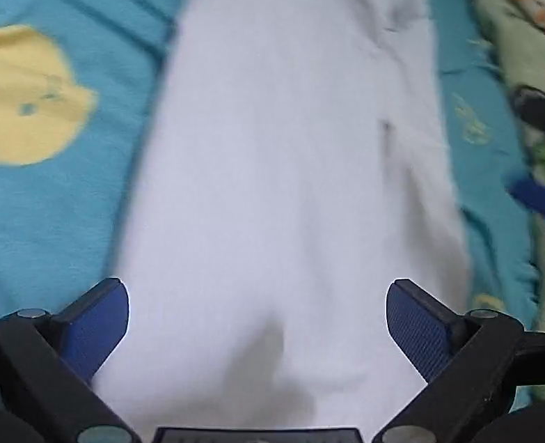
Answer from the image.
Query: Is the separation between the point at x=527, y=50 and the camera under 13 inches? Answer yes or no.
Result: no
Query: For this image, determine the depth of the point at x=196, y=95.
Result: around 8.9 inches
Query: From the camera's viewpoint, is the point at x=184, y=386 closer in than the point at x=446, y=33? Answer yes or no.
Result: yes
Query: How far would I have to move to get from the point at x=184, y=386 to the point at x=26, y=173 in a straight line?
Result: around 3.7 inches
